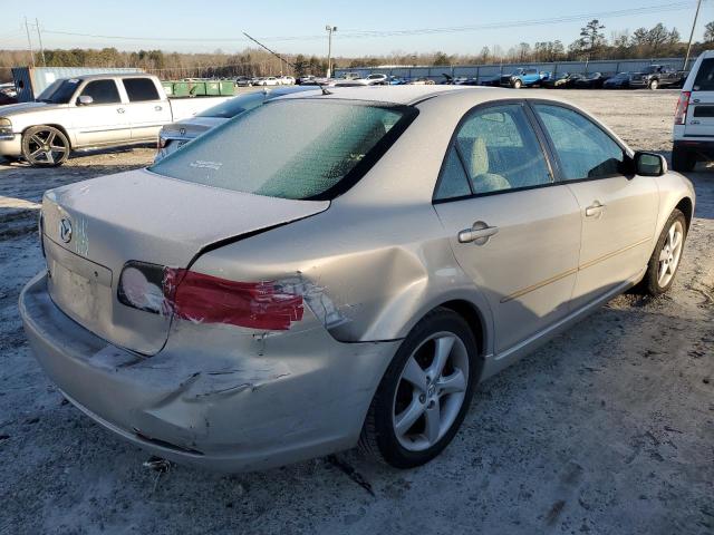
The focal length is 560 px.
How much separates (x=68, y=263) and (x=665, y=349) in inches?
138

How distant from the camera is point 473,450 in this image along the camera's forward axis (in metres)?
2.64

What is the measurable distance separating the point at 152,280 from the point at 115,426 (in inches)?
22.3

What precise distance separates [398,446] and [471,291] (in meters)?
0.72

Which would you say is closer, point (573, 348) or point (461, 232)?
point (461, 232)

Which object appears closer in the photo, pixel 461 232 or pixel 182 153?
pixel 461 232

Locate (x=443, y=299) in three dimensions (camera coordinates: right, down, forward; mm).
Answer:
(349, 128, 2273)

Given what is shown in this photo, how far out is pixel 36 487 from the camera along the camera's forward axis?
7.70 ft

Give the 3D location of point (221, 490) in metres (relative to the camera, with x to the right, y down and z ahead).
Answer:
(-0.56, 0.93, 2.34)

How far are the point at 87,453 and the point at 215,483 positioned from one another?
656 millimetres

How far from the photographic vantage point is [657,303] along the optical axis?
439 centimetres

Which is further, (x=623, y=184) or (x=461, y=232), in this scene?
(x=623, y=184)

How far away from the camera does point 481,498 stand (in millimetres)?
2334

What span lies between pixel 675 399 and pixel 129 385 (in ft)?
9.21

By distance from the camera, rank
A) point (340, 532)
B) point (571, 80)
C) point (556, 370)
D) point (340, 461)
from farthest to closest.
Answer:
point (571, 80)
point (556, 370)
point (340, 461)
point (340, 532)

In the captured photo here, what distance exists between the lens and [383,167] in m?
2.29

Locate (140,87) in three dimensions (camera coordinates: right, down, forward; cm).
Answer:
(-460, -382, 1194)

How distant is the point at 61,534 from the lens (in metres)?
2.11

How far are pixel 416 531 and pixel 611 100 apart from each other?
32.8 metres

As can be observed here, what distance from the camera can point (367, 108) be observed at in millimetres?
2668

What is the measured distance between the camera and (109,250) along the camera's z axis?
2002mm

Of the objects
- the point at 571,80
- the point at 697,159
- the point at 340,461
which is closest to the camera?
the point at 340,461

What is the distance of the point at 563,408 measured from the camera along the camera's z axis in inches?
118
